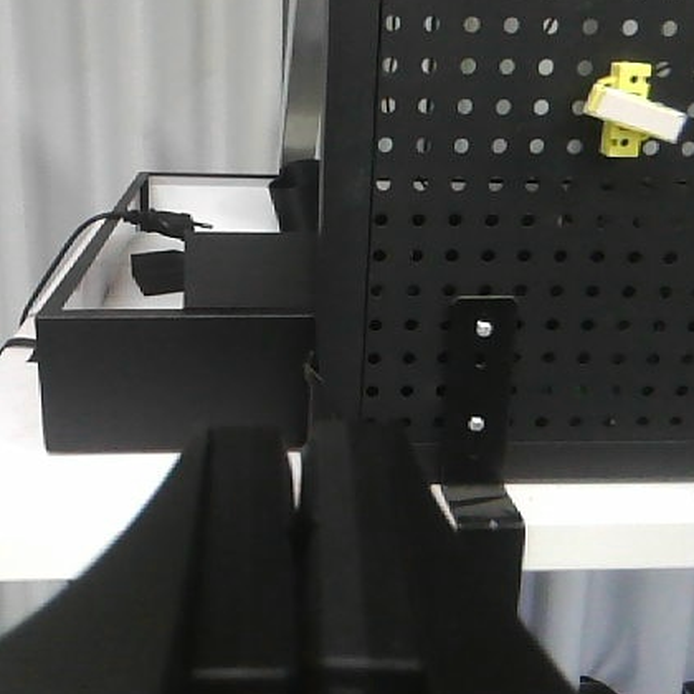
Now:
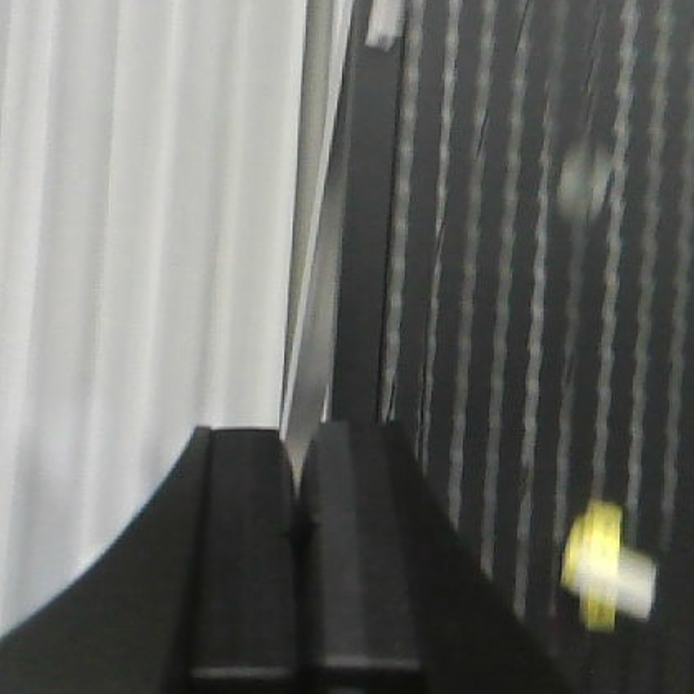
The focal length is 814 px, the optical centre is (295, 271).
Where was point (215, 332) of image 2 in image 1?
[208, 7]
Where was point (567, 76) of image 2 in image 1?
out of view
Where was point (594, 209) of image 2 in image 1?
out of view
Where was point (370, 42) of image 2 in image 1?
out of view
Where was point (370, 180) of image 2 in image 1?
out of view
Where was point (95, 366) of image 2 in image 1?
[85, 50]
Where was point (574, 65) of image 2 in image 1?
out of view
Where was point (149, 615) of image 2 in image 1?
on the gripper
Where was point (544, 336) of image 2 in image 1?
out of view
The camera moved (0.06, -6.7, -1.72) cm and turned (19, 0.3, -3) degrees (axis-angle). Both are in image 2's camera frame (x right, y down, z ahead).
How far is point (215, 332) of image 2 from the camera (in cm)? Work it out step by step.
Match in image 1: (208, 7)
Lens distortion: small
Without the rotation = (208, 7) rotated by (-19, -0.3, 3) degrees = (214, 281)
Disparity in y = 281 - 332 = -51 px
Pixels from centre = 281 - 271 = 10 px
Depth = (focal length * move down - pixels from centre * move ahead) / disparity = (814 * (-6.7) - 10 * (-1.72)) / (-51) = (-5453.8 - (-17.2)) / (-51) = -5436.6 / (-51) = 106.6 cm
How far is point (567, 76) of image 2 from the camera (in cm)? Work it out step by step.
Match in image 1: out of view, so can't triangulate
Estimated depth ~ 36.4 cm
